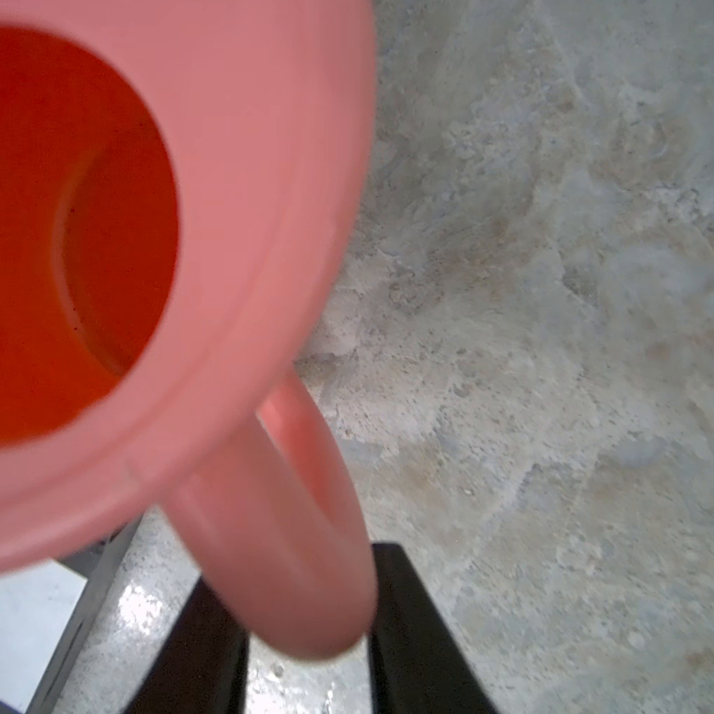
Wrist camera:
(1) Determine whether the pink handle is within 2cm of the end-effector fingertips. Return a boolean.
Solution: False
